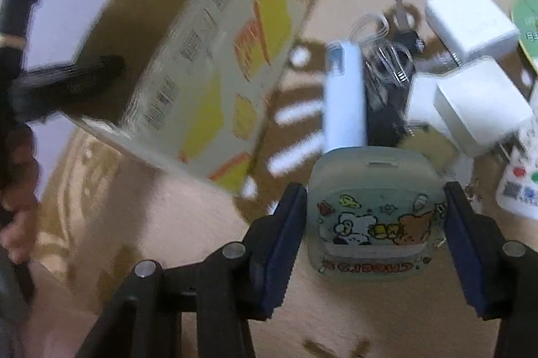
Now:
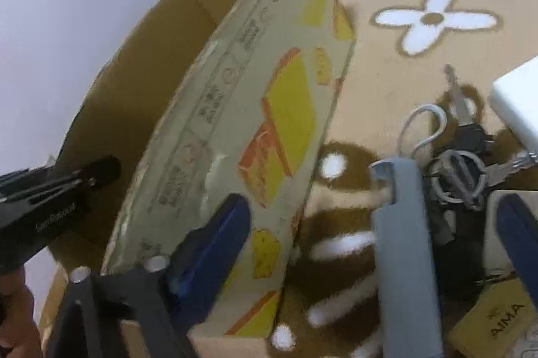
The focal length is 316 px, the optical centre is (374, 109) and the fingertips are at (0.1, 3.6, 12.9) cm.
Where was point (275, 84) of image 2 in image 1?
out of view
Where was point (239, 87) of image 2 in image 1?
out of view
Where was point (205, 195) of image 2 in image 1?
[210, 58]
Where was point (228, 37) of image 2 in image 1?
out of view
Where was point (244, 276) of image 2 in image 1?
[227, 130]
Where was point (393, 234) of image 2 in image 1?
[337, 95]
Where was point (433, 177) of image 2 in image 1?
[373, 63]
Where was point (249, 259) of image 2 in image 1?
[232, 117]
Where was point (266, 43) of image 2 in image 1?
out of view
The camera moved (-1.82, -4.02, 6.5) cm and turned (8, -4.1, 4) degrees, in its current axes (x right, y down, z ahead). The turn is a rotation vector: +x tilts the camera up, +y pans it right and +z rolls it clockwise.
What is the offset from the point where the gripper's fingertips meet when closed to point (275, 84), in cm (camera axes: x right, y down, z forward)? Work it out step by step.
Match in image 1: out of view, so can't triangulate
Depth by eye: about 16.0 cm
Right of the camera: about -5.2 cm
Down from the camera: about -1.3 cm
From the fingertips = (right, down, depth) - fingertips = (-5.2, -1.3, 16.0) - (0.1, 3.6, 12.9) = (-5.3, -4.9, 3.1) cm
If I closed now, would that point be between the fingertips? no
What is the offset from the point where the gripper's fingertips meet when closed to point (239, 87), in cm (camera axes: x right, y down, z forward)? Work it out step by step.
Match in image 1: out of view, so can't triangulate
Depth by eye: about 13.3 cm
Right of the camera: about -6.1 cm
Down from the camera: about -1.0 cm
From the fingertips = (right, down, depth) - fingertips = (-6.1, -1.0, 13.3) - (0.1, 3.6, 12.9) = (-6.2, -4.6, 0.4) cm
If I closed now, would that point be between the fingertips? no
